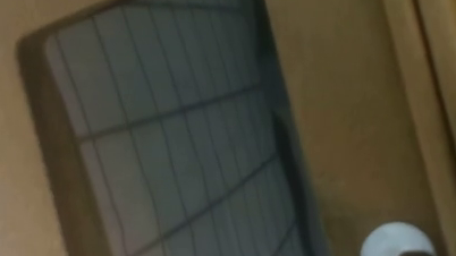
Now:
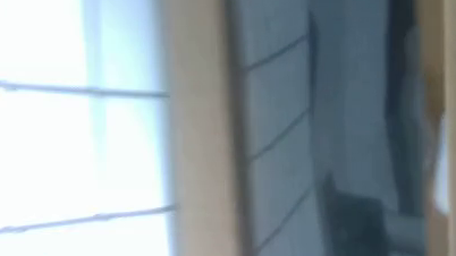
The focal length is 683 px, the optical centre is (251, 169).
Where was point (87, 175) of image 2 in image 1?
out of view
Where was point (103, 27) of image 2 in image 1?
out of view
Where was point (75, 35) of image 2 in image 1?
out of view
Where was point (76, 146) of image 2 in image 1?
out of view
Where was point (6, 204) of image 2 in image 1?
out of view
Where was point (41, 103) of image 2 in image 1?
out of view
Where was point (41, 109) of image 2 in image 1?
out of view
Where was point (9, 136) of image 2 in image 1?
out of view
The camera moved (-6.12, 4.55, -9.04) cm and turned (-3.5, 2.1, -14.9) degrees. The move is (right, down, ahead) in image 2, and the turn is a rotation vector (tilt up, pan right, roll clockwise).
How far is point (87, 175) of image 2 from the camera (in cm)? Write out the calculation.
In image 1: out of view, so can't triangulate
Depth ≈ 26.4 cm
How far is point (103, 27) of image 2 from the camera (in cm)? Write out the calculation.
In image 1: out of view, so can't triangulate
Depth ≈ 27.3 cm
